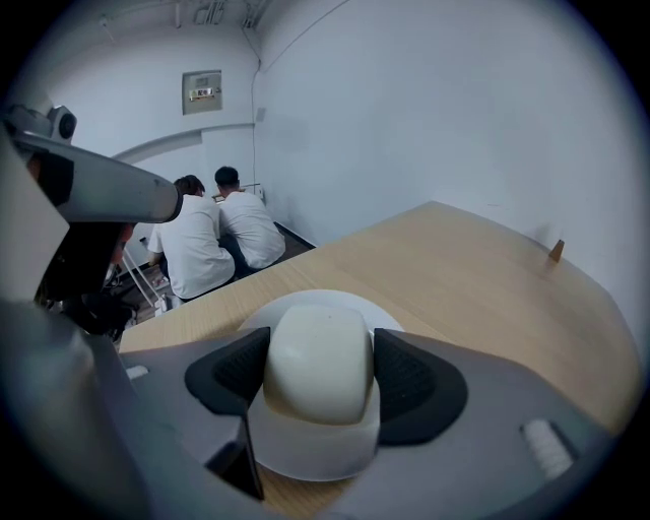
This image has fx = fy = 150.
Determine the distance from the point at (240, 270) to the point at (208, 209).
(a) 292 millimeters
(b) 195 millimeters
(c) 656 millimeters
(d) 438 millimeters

(d) 438 millimeters

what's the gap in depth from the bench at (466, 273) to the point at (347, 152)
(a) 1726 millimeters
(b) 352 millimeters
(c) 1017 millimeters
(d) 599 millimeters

(d) 599 millimeters

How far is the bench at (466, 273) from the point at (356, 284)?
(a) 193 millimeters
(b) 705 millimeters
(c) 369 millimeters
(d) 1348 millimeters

(a) 193 millimeters

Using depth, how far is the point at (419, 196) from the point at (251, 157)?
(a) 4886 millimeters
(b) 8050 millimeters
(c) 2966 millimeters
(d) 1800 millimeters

(d) 1800 millimeters

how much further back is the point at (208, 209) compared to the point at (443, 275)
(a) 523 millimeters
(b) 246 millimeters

(a) 523 millimeters

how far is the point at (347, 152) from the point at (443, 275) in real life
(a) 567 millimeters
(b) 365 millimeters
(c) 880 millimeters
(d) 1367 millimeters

(c) 880 millimeters

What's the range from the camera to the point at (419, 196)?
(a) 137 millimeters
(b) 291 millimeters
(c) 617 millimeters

(c) 617 millimeters

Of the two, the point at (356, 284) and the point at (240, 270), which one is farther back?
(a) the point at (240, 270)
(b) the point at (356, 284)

(a) the point at (240, 270)

